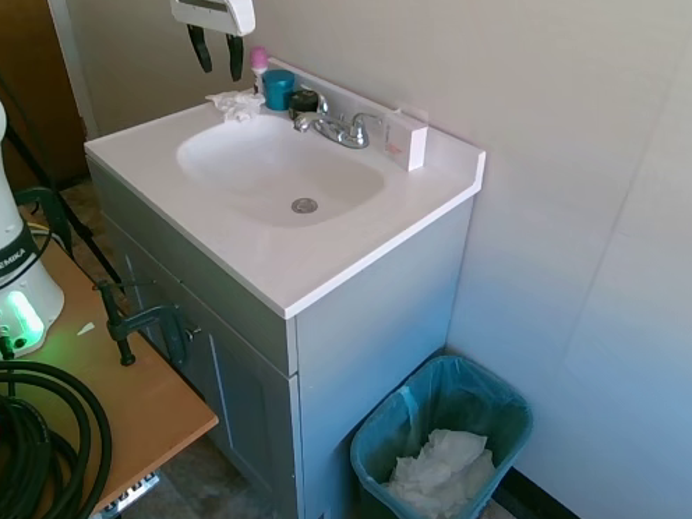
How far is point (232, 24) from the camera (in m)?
0.950
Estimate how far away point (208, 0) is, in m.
0.962
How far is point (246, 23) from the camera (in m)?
0.946
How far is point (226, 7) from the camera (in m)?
0.942
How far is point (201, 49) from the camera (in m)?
1.057
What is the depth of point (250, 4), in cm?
94.5
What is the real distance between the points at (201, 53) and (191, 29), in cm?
4.6
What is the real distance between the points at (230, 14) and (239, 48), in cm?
7.6
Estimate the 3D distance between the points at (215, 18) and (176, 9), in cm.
11.1
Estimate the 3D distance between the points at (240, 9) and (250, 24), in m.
0.032
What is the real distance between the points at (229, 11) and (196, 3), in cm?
9.3
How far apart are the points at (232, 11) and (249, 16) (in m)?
0.032
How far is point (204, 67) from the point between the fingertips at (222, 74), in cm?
4.2
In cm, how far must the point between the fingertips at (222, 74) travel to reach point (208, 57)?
4.7
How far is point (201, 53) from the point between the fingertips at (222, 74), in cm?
5.6
